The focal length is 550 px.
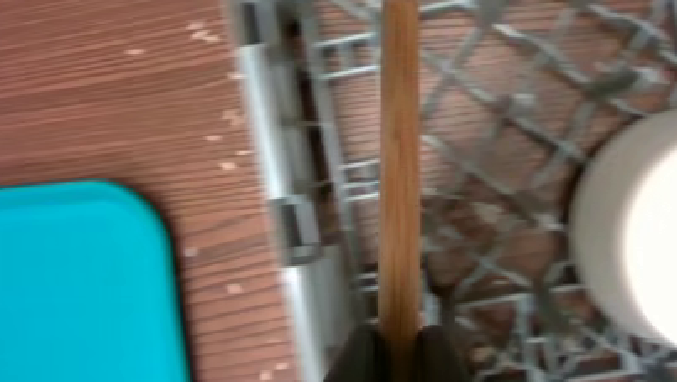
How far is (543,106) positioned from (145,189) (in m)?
0.248

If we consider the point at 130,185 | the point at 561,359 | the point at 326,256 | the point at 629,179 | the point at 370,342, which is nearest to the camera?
the point at 370,342

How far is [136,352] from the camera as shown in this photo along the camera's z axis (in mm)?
365

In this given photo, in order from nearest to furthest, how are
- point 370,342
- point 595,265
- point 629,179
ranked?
point 370,342 → point 629,179 → point 595,265

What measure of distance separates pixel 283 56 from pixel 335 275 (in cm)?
10.9

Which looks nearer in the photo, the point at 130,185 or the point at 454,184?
the point at 454,184

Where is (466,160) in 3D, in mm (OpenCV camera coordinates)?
(74, -17, 308)

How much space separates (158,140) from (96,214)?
2.41 inches

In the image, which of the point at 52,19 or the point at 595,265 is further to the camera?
the point at 52,19

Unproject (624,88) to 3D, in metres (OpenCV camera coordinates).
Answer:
(0.159, -0.057, 0.284)

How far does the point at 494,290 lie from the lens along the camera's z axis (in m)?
0.309

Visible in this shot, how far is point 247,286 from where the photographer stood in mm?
349

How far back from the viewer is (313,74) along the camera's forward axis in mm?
311

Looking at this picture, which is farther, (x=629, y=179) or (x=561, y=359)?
(x=561, y=359)

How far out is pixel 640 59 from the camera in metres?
0.281

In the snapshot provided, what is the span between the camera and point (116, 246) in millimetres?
360

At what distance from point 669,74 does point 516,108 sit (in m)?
0.085

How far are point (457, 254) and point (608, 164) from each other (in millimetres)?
103

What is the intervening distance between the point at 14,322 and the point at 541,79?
1.199 feet

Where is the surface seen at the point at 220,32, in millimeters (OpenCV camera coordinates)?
(-71, -97, 337)

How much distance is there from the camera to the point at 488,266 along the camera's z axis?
30.9cm

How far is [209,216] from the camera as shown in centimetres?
35.0

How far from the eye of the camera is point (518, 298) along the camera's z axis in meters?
0.303
